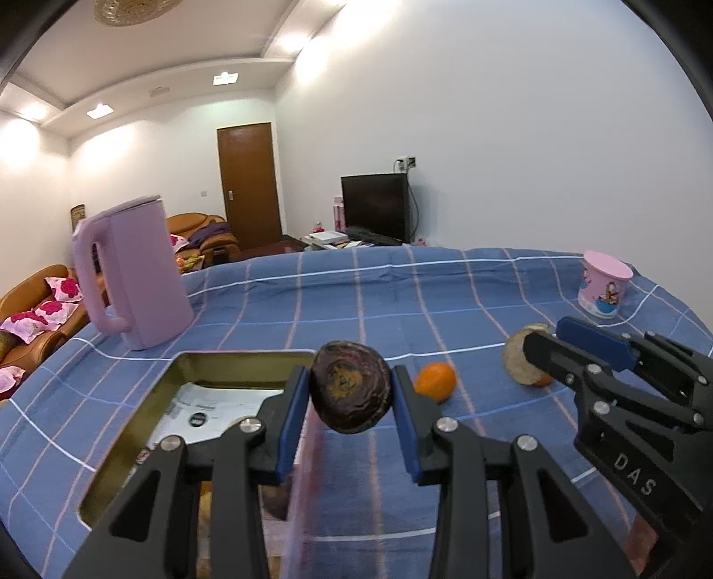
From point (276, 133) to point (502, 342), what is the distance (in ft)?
15.072

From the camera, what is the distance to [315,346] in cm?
31.2

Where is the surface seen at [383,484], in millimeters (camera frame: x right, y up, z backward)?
(23, -121, -153)

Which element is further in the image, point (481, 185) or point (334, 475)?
point (481, 185)

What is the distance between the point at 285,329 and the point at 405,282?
18.7 cm

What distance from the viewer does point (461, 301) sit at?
1.237 ft

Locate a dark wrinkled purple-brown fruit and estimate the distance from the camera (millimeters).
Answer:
[351, 392], 106 millimeters

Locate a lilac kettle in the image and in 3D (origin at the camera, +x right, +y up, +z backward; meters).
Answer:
[134,276], at (-0.297, 0.038, -0.290)

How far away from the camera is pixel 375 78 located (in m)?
1.489

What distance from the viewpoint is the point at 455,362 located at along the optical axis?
0.265 m

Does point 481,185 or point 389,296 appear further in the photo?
point 481,185

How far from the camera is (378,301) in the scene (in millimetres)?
387

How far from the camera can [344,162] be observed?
2249 mm

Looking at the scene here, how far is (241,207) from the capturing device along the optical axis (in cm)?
386.3

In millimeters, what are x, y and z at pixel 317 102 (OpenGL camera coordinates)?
(-328, 2148, -2306)

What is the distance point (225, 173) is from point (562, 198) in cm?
419.6

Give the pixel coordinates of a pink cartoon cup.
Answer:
(604,290)

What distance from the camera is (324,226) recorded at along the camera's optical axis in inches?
118.09

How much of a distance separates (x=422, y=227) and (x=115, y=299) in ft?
5.454

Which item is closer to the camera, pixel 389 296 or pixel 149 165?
pixel 389 296

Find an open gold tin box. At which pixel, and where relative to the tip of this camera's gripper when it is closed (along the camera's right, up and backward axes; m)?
(134,439), offset (-0.171, -0.073, -0.016)
